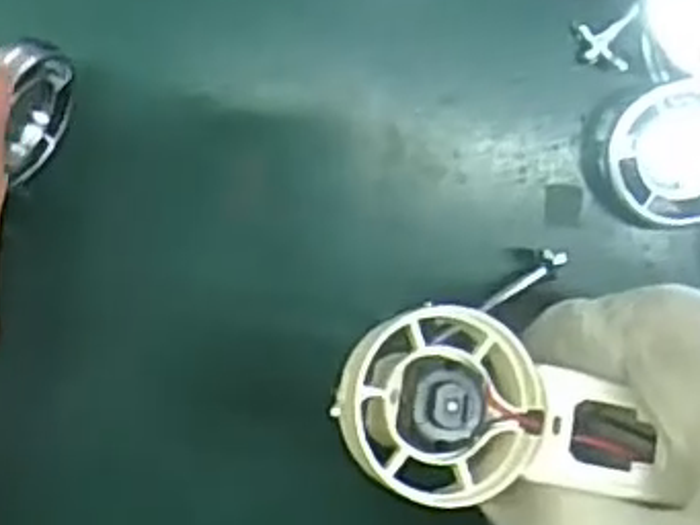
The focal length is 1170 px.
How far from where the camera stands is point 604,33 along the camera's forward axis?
1.018ft

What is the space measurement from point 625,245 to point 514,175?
0.04 m

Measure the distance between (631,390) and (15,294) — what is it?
158 millimetres

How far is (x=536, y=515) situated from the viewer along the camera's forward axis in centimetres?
24.6

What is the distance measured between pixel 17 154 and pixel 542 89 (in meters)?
0.14

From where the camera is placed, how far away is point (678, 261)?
31.7cm

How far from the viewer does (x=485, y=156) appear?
314mm

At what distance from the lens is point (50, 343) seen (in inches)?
12.00

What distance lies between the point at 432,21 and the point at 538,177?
5.0 cm

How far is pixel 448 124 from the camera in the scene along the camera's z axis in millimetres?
312

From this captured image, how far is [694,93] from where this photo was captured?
306 mm

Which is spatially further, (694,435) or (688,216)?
(688,216)

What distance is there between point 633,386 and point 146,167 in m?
0.14

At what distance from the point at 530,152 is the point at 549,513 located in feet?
0.35

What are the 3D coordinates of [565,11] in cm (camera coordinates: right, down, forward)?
(5.7, -6.6, 31.0)

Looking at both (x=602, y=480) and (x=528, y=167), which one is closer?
(x=602, y=480)

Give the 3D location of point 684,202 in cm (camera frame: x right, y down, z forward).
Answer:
(8.8, -1.6, 31.3)

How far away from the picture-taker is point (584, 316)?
0.24 m

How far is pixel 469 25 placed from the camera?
30.7 centimetres

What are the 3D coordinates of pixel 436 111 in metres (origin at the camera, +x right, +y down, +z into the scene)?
(0.023, -0.040, 0.311)
